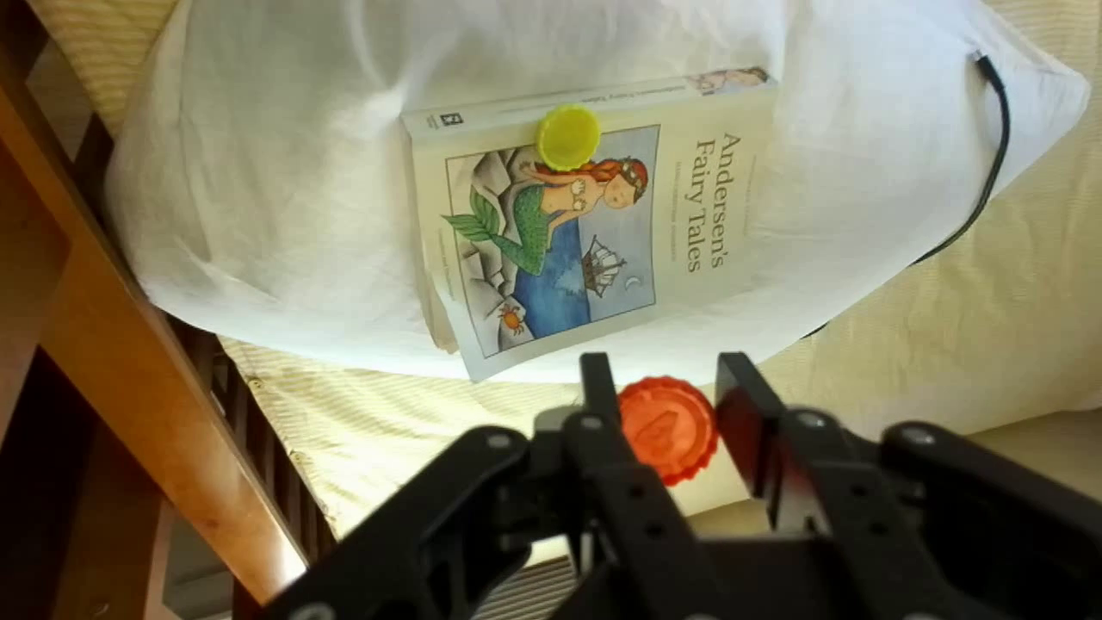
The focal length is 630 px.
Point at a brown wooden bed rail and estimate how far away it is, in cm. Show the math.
Location: (128, 370)
Edge pixels: (61, 370), (158, 311)
Size in pixels = sqrt((158 - 61)^2 + (370 - 311)^2) = 114 px
Actual size: about 7.2 cm
Depth = focal length * actual size / size in pixels = 630 * 7.2 / 114 = 39.8 cm
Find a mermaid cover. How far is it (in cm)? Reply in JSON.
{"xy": [595, 227], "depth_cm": 33.7}
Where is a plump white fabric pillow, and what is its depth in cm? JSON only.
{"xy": [258, 215], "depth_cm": 30.8}
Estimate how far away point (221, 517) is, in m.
0.579
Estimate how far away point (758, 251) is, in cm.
41.9
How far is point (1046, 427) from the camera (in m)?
1.370
